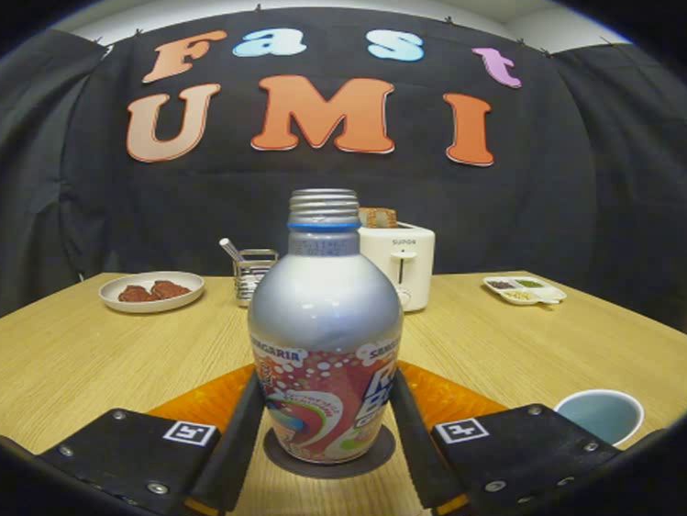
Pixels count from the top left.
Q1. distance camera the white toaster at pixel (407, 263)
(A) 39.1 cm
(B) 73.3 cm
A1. (A)

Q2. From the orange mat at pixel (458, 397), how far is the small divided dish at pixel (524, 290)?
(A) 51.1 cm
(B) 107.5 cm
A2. (A)

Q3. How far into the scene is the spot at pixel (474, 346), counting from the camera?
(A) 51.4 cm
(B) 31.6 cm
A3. (B)

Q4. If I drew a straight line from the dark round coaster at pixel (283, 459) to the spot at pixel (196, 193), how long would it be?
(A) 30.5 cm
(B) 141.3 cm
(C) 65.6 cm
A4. (C)

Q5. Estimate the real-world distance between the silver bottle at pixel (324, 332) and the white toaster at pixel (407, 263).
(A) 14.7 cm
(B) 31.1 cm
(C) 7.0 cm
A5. (B)

